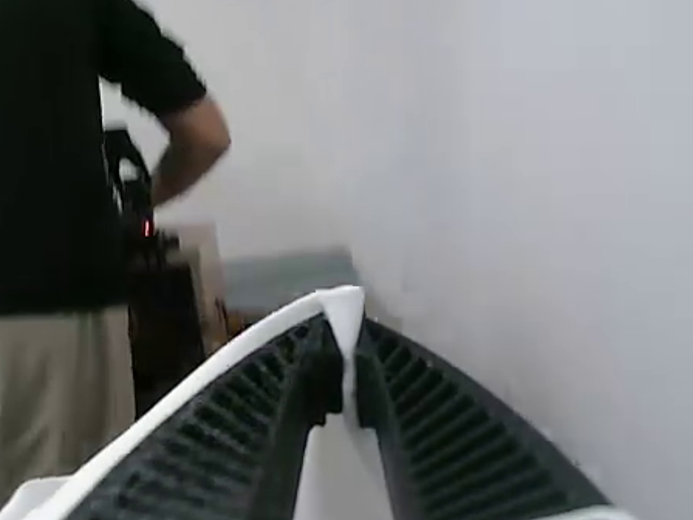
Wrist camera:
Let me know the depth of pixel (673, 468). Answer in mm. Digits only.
664
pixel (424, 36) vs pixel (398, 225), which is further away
pixel (398, 225)
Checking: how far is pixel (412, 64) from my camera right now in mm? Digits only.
1034
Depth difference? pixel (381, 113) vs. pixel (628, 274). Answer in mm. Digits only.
479
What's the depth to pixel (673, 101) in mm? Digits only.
578
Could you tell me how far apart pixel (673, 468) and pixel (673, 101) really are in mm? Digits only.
344
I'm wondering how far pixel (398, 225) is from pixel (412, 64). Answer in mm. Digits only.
266
